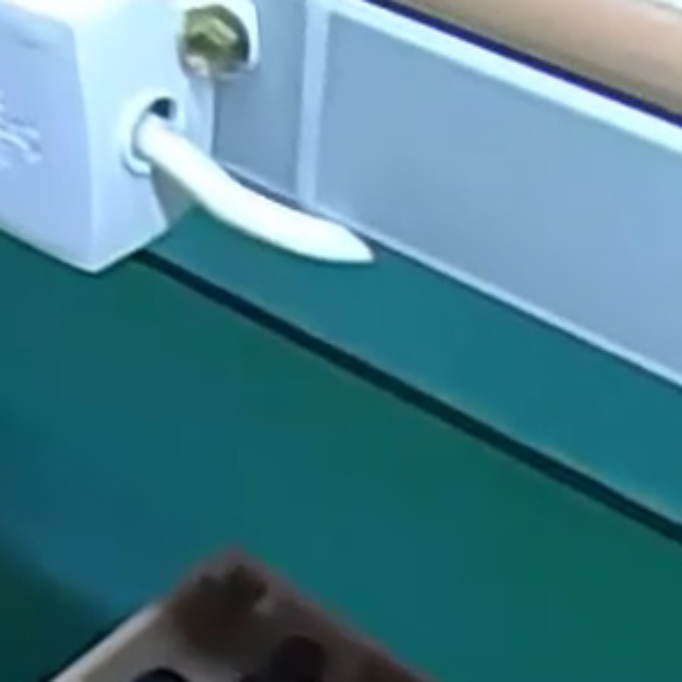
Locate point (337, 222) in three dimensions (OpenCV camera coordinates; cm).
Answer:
(-0.1, -2.0, 29.1)

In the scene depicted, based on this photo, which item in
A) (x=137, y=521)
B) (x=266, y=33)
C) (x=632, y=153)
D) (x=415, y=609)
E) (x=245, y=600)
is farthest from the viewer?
(x=137, y=521)

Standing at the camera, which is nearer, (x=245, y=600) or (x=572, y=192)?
(x=572, y=192)

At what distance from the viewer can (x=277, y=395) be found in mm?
1198

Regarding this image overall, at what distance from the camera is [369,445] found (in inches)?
45.74

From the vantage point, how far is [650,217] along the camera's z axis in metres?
0.253

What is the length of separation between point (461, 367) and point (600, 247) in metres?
0.810

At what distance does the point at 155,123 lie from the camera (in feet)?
0.914

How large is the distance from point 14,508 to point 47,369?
0.444 ft

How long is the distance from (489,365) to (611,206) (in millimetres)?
800

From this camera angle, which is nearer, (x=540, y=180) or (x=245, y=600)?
(x=540, y=180)

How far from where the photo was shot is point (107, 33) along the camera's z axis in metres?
0.266

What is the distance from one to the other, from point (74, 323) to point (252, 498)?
0.192 meters

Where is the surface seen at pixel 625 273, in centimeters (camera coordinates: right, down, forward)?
(4.2, -1.0, 26.1)

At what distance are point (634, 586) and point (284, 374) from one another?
0.903 feet

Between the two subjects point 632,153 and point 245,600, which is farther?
point 245,600

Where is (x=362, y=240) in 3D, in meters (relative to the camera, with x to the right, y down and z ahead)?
(0.004, -0.017, 0.292)

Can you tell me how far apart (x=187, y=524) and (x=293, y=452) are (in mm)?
155

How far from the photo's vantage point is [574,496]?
1.064 m

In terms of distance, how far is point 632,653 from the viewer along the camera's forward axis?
110.0 cm

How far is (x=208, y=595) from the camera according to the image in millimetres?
818

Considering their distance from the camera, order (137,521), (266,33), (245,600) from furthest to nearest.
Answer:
(137,521) → (245,600) → (266,33)

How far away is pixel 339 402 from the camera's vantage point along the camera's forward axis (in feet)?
3.794
